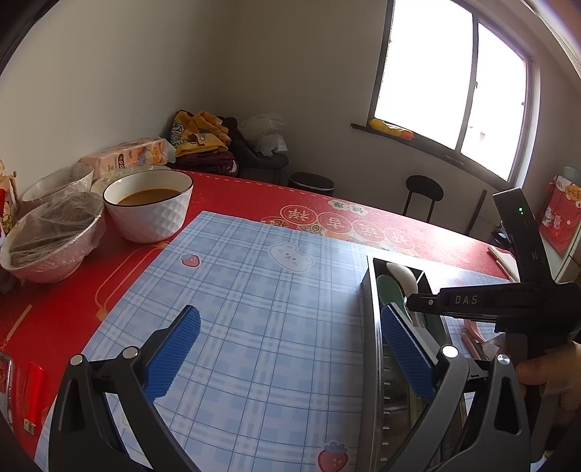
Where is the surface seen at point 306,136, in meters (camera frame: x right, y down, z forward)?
(0.094, -0.564, 1.109)

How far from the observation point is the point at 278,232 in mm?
368

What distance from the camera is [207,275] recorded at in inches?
10.16

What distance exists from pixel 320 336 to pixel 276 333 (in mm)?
45

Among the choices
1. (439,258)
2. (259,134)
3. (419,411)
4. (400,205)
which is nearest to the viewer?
(419,411)

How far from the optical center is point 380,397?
0.123m

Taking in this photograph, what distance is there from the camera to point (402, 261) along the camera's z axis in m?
0.359

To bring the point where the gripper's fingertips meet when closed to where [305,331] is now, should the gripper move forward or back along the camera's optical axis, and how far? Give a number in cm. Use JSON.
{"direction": "forward", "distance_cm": 8.5}

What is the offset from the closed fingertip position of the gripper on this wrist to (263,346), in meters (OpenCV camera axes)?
(-0.024, 0.064, 0.063)

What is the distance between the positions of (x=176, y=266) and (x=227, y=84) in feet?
3.866

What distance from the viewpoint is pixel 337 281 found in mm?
289

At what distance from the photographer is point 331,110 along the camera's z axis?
1.024m

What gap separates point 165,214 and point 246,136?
0.817 meters

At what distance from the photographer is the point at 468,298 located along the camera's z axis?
4.34 inches

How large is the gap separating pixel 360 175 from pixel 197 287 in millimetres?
1147

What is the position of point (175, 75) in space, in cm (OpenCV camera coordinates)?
(-45.5, -66.7, 62.7)

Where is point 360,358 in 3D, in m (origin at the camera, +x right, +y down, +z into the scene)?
(0.071, 0.117, 0.193)

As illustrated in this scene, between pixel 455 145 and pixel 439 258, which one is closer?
pixel 439 258

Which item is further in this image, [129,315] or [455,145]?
[455,145]

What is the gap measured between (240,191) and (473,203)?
1.526m

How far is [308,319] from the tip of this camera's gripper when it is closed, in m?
0.112

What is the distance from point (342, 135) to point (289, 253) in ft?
3.294

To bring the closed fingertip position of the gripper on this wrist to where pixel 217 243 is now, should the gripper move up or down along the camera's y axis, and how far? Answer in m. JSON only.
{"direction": "up", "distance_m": 0.032}

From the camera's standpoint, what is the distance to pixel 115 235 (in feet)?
0.926

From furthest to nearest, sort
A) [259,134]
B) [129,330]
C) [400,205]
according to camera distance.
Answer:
[400,205] > [259,134] > [129,330]

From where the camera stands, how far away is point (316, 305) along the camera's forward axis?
24.8 centimetres

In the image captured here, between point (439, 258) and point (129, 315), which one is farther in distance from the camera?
point (439, 258)
